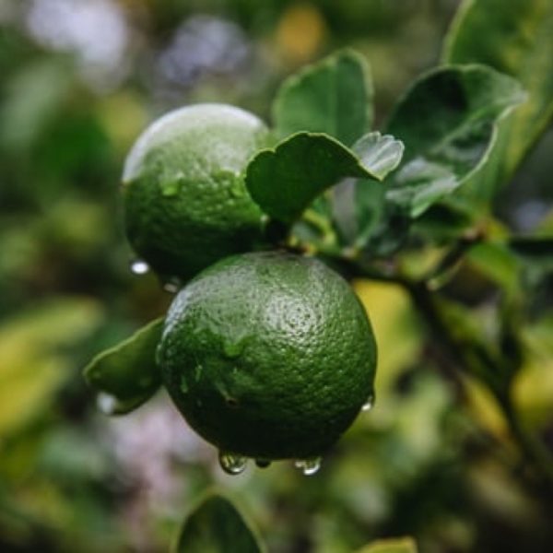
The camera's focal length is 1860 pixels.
range to the glossy leaf at (314,170)	44.1 centimetres.
the green lime at (268,357) depth from viewpoint	42.9 centimetres.
the spot at pixel (298,403) vs the spot at pixel (518,287) nearer camera	The spot at pixel (298,403).
the spot at pixel (195,238) depth	46.3 centimetres.
depth at the spot at pixel (213,306)	43.3 centimetres.
